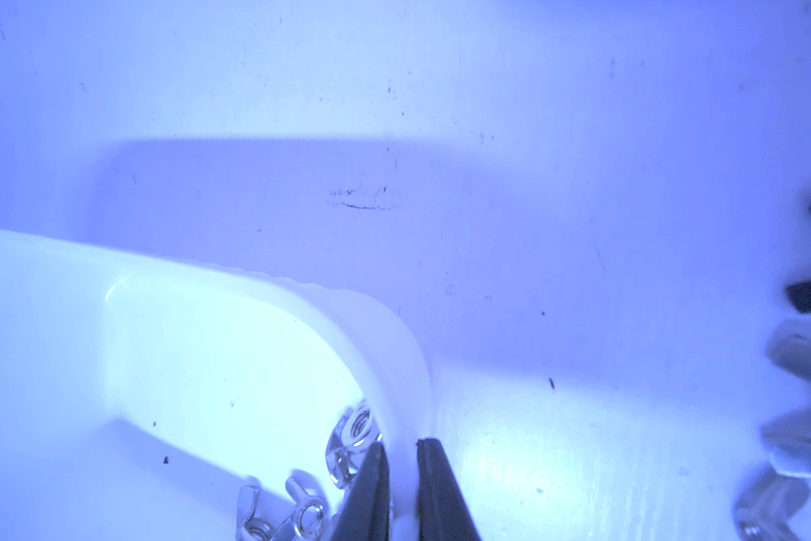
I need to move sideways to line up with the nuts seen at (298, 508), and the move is 40 mm left.
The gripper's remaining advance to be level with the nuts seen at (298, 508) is 28 mm.
